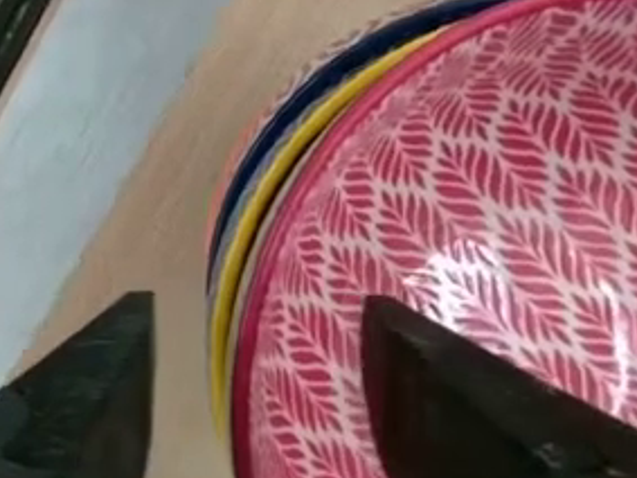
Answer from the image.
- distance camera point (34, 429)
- 63 mm
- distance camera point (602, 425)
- 72 mm
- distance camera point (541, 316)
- 179 mm
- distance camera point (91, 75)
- 334 mm
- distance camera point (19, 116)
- 326 mm
